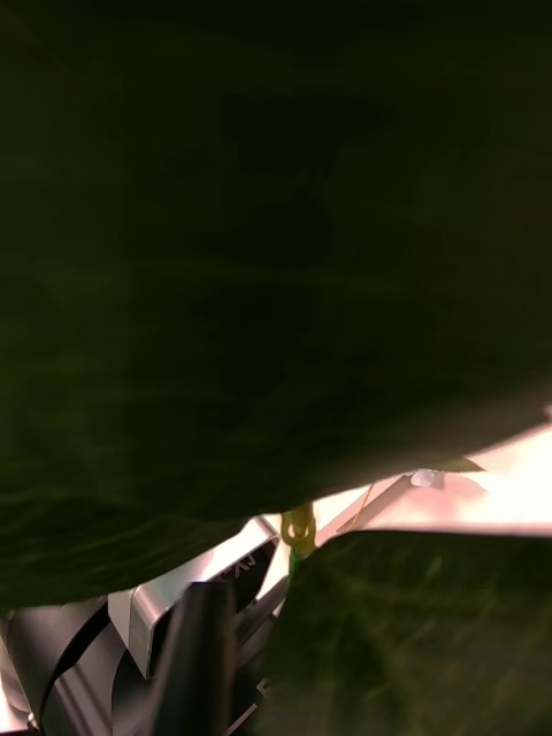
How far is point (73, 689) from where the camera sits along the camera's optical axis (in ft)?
0.526

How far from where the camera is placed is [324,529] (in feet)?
2.131

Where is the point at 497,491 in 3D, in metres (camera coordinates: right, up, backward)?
(0.269, -0.145, -0.532)

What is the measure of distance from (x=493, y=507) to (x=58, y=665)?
495 mm

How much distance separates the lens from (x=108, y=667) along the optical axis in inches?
6.18

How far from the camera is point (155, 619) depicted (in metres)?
0.112

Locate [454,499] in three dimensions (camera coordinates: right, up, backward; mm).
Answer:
(232, -164, -566)

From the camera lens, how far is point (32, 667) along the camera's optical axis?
17.3 centimetres

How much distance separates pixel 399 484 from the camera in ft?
2.135

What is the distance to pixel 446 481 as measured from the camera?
59.5 cm

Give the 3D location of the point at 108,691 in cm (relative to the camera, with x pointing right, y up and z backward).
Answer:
(-5.5, -11.1, -15.3)

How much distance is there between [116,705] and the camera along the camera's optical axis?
152mm

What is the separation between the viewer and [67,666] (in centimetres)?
16.7
